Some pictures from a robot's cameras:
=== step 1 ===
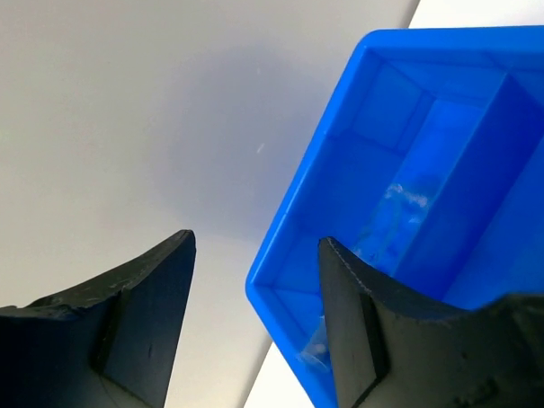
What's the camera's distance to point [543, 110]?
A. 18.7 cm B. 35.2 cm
A
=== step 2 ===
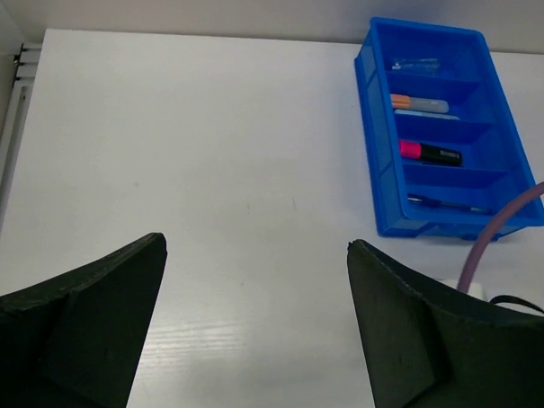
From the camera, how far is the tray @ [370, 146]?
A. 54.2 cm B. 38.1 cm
A
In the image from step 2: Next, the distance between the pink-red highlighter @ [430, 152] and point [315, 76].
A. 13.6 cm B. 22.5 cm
B
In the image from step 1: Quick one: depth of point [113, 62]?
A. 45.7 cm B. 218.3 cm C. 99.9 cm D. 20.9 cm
D
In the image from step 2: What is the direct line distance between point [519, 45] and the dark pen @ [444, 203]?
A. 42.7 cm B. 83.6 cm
A
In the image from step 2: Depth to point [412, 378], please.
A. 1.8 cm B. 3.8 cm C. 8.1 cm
C
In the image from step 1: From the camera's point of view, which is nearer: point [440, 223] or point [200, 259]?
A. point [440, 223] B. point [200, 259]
A
